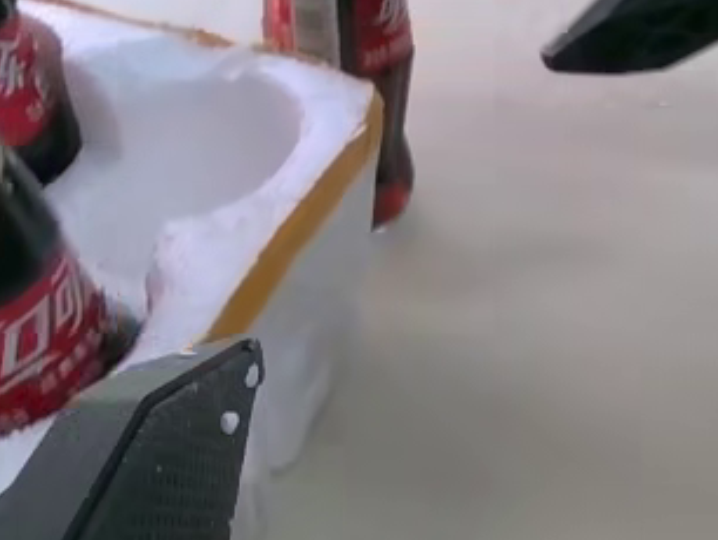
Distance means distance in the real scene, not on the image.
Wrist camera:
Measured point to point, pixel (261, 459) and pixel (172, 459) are 19.3 cm apart.
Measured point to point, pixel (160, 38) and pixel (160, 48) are 0.4 cm apart.
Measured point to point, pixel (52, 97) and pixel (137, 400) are 22.9 cm apart.
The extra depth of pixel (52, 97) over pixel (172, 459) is 20.8 cm.
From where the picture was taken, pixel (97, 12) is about 30.8 cm away.
